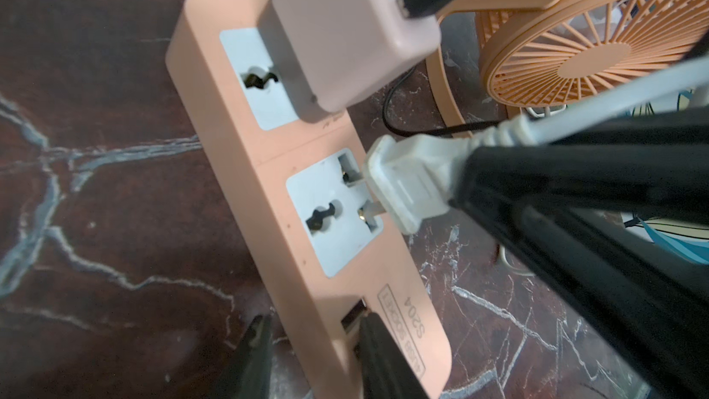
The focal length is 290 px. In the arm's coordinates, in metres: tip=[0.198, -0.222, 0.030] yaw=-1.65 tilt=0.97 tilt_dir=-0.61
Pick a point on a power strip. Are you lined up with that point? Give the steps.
Power strip: pixel (256, 191)
Spot straight below the gripper: (313, 325)
Gap right in the image ≈ -0.024 m
Gap up in the image ≈ 0.038 m
Image right, in the arm's axes = (cos(yaw), sin(yaw)) = (cos(-1.65), sin(-1.65)) = (-0.079, -0.997)
Image up, in the arm's axes = (-sin(yaw), cos(yaw)) = (0.997, -0.079)
Move = gap right × image right + gap up × image up = -0.024 × (-0.079, -0.997) + 0.038 × (0.997, -0.079) = (0.040, 0.021) m
Target = tip + move = (0.198, -0.222) + (0.040, 0.021) = (0.238, -0.201) m
Distance to move = √(0.040² + 0.021²) = 0.045 m
Lined up (within 0.02 m)? 0.045 ≥ 0.02, so no
